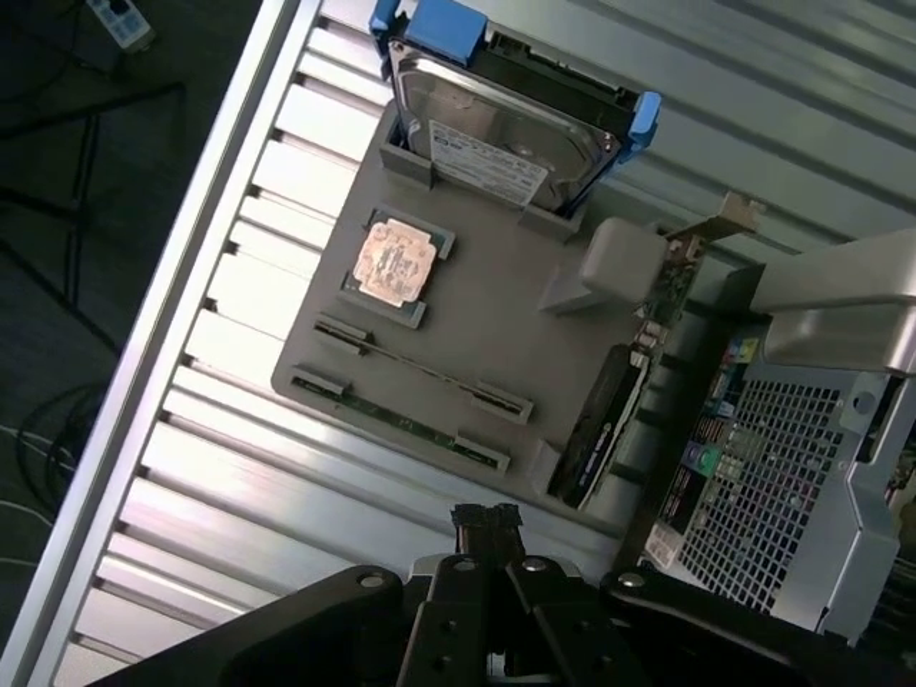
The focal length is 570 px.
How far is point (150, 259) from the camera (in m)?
1.19
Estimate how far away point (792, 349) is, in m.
0.29
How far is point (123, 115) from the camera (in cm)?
119.0
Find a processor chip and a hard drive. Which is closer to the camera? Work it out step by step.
Processor chip: pixel (395, 258), depth ≈ 34.9 cm
Hard drive: pixel (517, 128), depth ≈ 23.8 cm
Compare the depths: 23.8 < 34.9
Closer to the camera: hard drive
